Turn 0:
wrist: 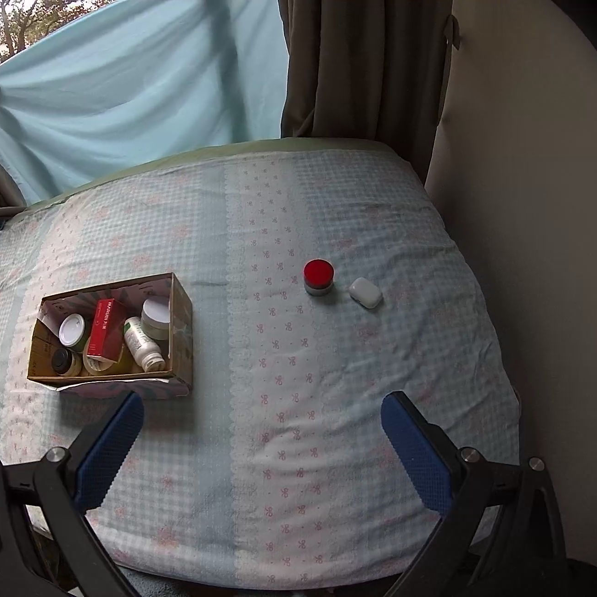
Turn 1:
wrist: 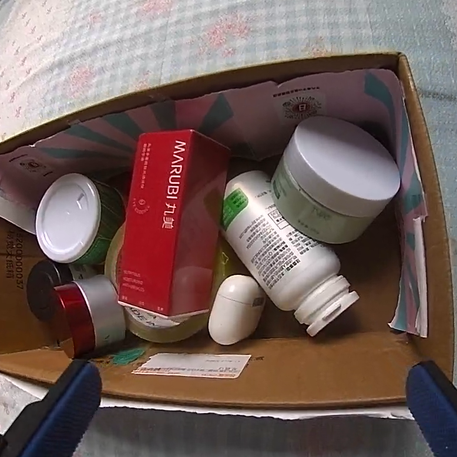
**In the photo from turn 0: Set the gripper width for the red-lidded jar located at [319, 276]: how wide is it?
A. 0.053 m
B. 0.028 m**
A

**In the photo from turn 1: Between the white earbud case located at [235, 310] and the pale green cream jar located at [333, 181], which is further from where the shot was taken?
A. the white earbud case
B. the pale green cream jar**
A

